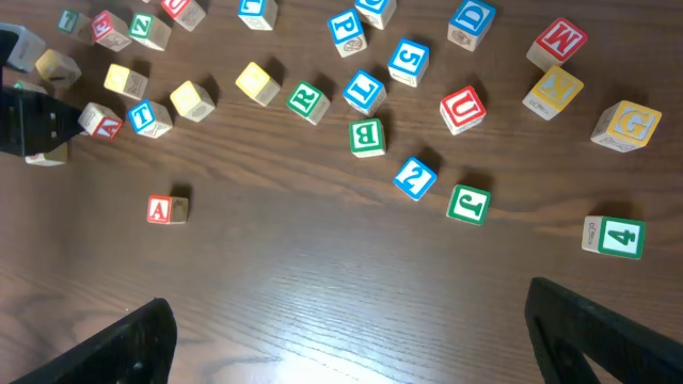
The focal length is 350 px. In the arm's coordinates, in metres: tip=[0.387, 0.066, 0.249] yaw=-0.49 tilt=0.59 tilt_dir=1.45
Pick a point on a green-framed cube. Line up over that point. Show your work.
Green-framed cube: at (471, 198)
Going straight down, the gripper lands at: (399, 256)
Gap right in the image: about 0.065 m
Gap up in the image: about 0.053 m
Image right, in the arm's axes = (cos(yaw), sin(yaw)) = (cos(-0.49), sin(-0.49)) = (0.882, -0.471)
Image up, in the arm's axes = (-sin(yaw), cos(yaw)) = (0.471, 0.882)
Move = gap right * image right + gap up * image up = 0.065 * (0.882, -0.471) + 0.053 * (0.471, 0.882) = (0.082, 0.016) m
New position = tip + move = (0.387, 0.066) + (0.082, 0.016) = (0.469, 0.082) m
Distance to move = sqrt(0.082^2 + 0.016^2) = 0.084 m
Lined up before the move (within 0.02 m)? 0.084 >= 0.02, so no
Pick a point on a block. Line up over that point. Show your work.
Block: at (558, 43)
Going straight down, the gripper lands at: (399, 256)
Gap right in the image: about 0.138 m
Gap up in the image: about 0.185 m
Image right, in the arm's axes = (cos(yaw), sin(yaw)) = (cos(-0.49), sin(-0.49)) = (0.882, -0.471)
Image up, in the arm's axes = (-sin(yaw), cos(yaw)) = (0.471, 0.882)
Move = gap right * image right + gap up * image up = 0.138 * (0.882, -0.471) + 0.185 * (0.471, 0.882) = (0.209, 0.098) m
New position = tip + move = (0.387, 0.066) + (0.209, 0.098) = (0.596, 0.164) m
Distance to move = sqrt(0.209^2 + 0.098^2) = 0.231 m
Lined up before the move (within 0.02 m)? 0.231 >= 0.02, so no
